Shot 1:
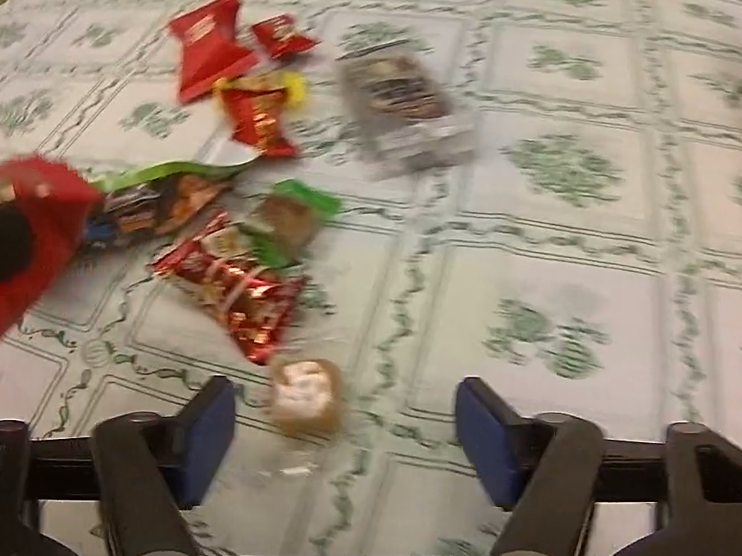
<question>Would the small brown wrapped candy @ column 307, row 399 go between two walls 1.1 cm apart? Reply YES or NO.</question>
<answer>NO.</answer>
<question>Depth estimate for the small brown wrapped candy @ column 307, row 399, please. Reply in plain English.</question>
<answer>Measured from the camera, the small brown wrapped candy @ column 307, row 399 is 17.6 cm away.</answer>
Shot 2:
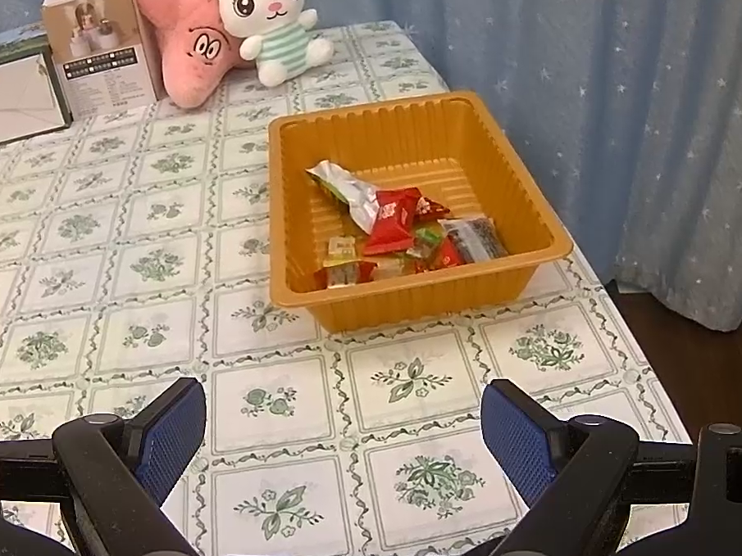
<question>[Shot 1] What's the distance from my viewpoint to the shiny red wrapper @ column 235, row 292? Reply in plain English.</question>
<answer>From where the picture was taken, the shiny red wrapper @ column 235, row 292 is about 20.4 cm away.</answer>
